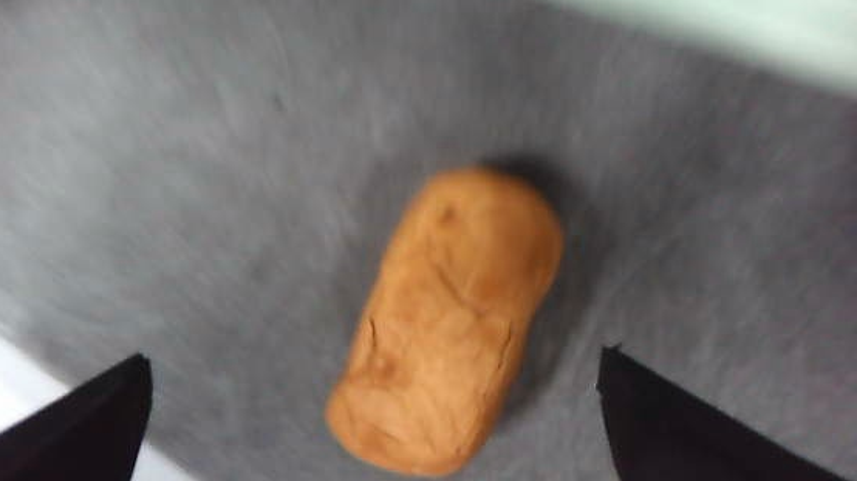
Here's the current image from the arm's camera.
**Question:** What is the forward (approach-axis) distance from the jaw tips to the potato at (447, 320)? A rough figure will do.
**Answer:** approx. 6 cm

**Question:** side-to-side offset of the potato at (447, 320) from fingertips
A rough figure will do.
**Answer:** right: 2 cm

